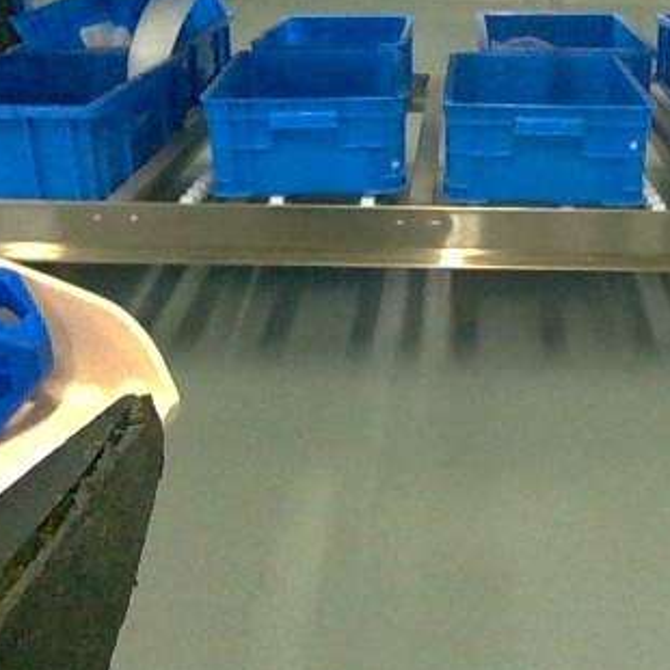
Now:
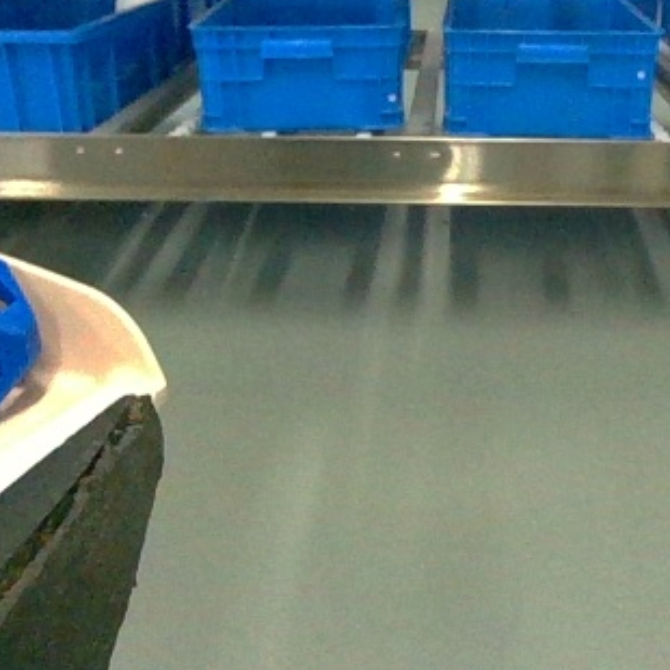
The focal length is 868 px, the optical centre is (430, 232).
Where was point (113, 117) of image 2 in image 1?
[128, 181]
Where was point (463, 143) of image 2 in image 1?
[463, 212]
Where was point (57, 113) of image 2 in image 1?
[75, 182]
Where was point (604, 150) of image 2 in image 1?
[598, 218]
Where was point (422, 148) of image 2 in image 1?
[424, 216]
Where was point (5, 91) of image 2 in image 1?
[25, 161]
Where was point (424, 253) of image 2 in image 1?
[426, 304]
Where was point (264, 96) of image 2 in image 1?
[272, 162]
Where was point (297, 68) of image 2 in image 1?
[304, 137]
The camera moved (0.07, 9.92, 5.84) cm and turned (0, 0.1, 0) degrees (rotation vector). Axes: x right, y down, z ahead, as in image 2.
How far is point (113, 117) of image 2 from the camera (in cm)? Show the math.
In image 1: (128, 181)
Lens distortion: small
Corrected for the turn = (128, 181) rotated by (0, -0.1, 0) degrees = (126, 181)
Parallax in y = 181 − 117 = 64 px
Pixels from centre = 181 − 232 = -51 px
Depth = (focal length × move down − pixels from centre × move ahead) / parallax = (868 × 9.92 − (-51) × 5.84) / 64 = (8610.56 − (-297.84)) / 64 = 8908.4 / 64 = 139.2 cm
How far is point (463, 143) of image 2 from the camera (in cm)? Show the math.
In image 1: (463, 212)
Lens distortion: small
Corrected for the turn = (463, 212) rotated by (0, -0.1, 0) degrees = (461, 212)
Parallax in y = 212 − 143 = 69 px
Pixels from centre = 212 − 232 = -20 px
Depth = (focal length × move down − pixels from centre × move ahead) / parallax = (868 × 9.92 − (-20) × 5.84) / 69 = (8610.56 − (-116.8)) / 69 = 8727.36 / 69 = 126.5 cm
